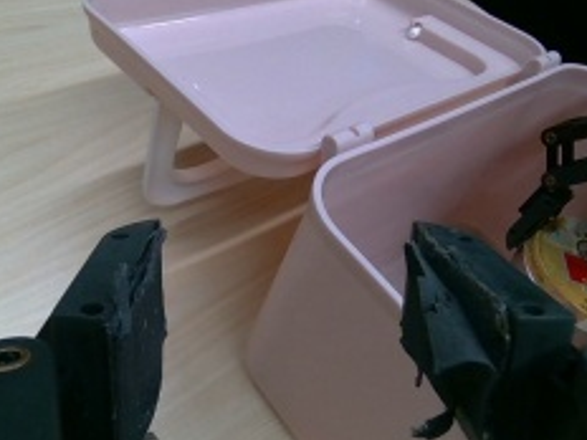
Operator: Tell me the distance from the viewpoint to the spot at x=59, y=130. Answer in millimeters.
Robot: Maybe 338 millimeters.
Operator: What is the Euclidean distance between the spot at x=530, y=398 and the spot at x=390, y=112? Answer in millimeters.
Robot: Close to 185 millimeters.
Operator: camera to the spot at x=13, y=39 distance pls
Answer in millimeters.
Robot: I'd say 381 millimeters.
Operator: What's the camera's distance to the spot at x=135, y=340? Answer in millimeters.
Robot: Its depth is about 78 millimeters.
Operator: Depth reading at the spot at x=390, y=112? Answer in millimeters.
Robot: Around 248 millimeters.
